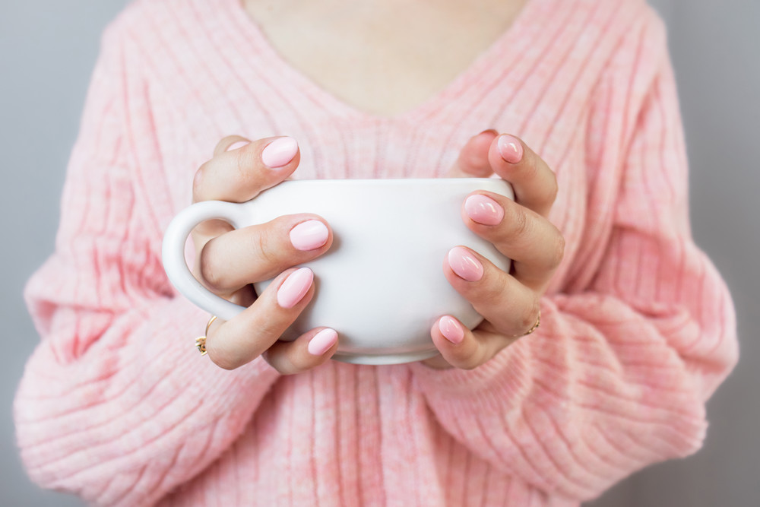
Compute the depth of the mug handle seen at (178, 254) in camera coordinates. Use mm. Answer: The mug handle seen at (178, 254) sits about 315 mm away.
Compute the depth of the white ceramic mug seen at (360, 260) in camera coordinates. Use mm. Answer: The white ceramic mug seen at (360, 260) sits about 309 mm away.
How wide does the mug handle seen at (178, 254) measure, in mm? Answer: Best guess: 37 mm.
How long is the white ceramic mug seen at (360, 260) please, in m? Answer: It's about 0.144 m long.
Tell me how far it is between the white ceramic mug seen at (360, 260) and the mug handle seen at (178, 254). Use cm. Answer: approx 7.7 cm
